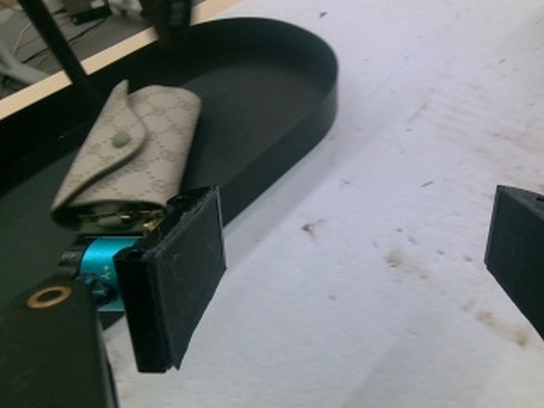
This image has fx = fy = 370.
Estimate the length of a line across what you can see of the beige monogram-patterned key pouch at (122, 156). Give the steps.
True size ~ 6.3 cm
Endpoints: (86, 138), (179, 185)
Apparent size = sqrt((179 - 86)**2 + (185 - 138)**2) = 104 px
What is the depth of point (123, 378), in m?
0.160
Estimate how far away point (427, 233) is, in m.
0.203
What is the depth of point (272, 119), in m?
0.267
